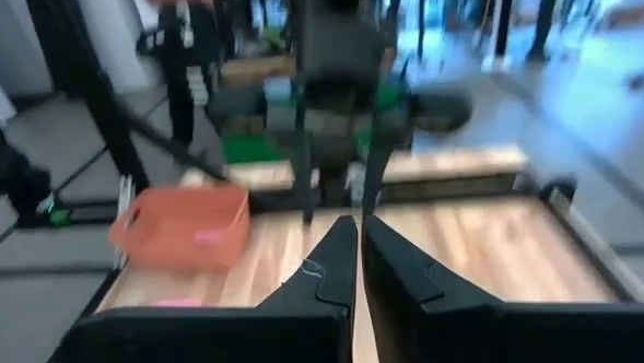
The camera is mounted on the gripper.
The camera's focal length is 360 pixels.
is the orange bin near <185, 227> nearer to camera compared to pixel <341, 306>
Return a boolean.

false

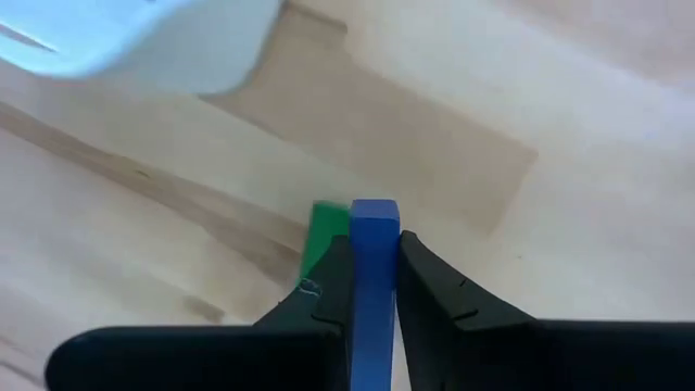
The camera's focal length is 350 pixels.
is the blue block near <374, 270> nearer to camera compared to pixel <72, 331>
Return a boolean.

true

